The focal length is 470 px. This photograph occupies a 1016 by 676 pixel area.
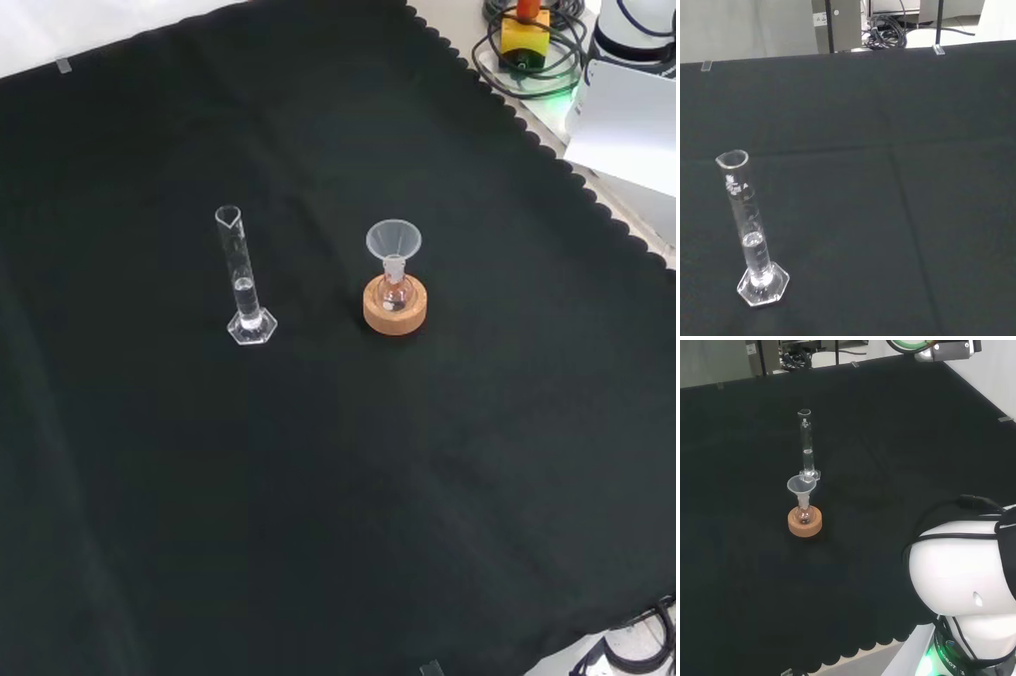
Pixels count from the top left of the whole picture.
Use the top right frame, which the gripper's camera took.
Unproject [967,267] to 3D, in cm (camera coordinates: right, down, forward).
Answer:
(14.9, 12.4, 58.3)

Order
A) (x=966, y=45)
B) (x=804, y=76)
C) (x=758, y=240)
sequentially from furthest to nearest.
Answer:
(x=966, y=45), (x=804, y=76), (x=758, y=240)

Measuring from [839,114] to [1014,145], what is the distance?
0.999ft

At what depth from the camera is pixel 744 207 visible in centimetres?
47.2

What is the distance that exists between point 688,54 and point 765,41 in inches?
14.57

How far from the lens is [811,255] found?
603 millimetres

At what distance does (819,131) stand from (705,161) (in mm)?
194

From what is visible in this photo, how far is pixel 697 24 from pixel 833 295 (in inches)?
73.33

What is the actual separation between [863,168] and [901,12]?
2129 mm

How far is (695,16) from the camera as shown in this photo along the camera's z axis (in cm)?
209.1

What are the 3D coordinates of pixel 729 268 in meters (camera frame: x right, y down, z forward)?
(-0.148, 0.127, 0.592)

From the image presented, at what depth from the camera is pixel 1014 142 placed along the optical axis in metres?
0.773

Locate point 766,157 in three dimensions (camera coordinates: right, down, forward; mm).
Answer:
(-131, -16, 758)

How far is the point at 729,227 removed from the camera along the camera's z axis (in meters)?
0.645

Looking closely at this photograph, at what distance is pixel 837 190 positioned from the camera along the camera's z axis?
695mm

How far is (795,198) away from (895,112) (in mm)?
273

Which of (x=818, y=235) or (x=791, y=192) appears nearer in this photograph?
(x=818, y=235)

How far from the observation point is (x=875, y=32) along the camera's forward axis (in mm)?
2588

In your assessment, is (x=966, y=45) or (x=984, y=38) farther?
(x=984, y=38)

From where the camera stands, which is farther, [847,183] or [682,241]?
[847,183]

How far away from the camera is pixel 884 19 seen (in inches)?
103.95

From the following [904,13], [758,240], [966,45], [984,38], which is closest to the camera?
[758,240]

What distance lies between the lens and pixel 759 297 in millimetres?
552
